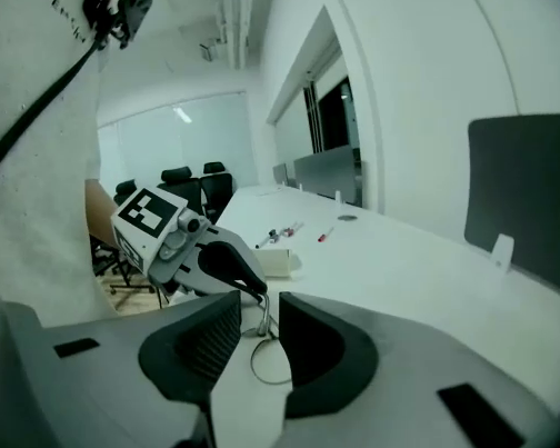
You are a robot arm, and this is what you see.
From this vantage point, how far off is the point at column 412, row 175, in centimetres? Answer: It's roughly 47.5 centimetres from the lens.
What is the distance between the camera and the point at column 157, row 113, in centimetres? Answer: Close to 192.9 centimetres.
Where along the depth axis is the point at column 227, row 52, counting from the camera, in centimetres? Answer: It's roughly 179.8 centimetres from the lens.
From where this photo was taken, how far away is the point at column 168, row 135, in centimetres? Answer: Roughly 208.2 centimetres.
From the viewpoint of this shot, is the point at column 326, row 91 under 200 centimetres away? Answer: Yes
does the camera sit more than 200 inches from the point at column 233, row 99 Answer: No
